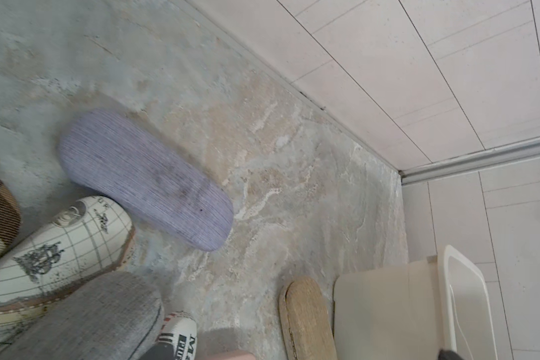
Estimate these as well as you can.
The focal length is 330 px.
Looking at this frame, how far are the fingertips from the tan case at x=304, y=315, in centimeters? It measures 31.0 cm.
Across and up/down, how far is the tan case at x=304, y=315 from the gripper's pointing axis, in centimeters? Go 0.5 cm to the left and 23.0 cm down.
